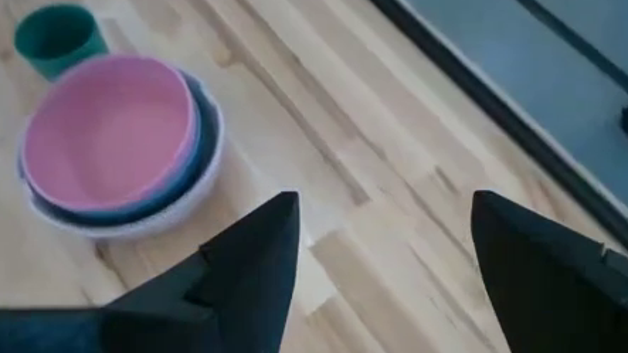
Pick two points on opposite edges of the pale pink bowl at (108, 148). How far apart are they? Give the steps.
Actual size ≈ 15.0 cm
Edge pixels: (26, 133), (196, 133)
Apparent size = 196 - 26 = 170 px
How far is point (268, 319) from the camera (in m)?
0.078
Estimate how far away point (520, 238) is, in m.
0.082
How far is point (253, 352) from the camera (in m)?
0.069
